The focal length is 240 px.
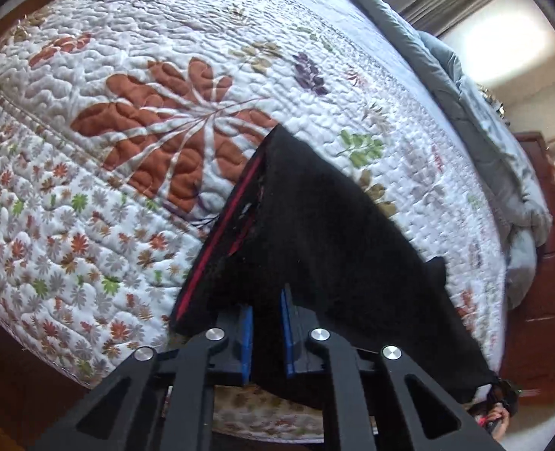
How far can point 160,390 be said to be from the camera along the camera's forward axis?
0.06m

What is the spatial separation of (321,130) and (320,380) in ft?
0.84

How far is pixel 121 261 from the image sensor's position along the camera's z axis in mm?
131

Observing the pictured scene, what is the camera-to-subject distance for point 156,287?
0.14m

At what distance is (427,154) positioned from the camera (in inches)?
16.61

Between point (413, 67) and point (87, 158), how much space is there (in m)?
1.11

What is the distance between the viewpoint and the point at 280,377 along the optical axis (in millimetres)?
150

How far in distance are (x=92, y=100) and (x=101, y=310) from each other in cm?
17.0

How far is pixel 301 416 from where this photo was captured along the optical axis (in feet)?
0.55

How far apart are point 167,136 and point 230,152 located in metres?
0.06

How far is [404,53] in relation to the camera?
0.69 m

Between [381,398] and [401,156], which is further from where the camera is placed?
[401,156]

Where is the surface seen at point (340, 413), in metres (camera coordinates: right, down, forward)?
(0.016, 0.046, 0.043)

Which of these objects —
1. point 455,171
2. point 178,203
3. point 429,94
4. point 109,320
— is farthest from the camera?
point 429,94

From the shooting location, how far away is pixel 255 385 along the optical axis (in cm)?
15.4

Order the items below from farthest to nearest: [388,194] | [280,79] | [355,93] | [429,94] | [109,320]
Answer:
[429,94], [355,93], [388,194], [280,79], [109,320]

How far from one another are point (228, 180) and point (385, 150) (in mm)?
264

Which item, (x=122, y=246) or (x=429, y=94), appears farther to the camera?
(x=429, y=94)

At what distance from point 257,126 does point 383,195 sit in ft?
0.61

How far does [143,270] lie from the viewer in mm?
138

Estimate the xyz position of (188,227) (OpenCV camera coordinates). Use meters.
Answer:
(-0.065, 0.001, 0.163)

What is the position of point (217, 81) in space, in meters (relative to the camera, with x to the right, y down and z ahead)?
(-0.058, -0.144, 0.196)
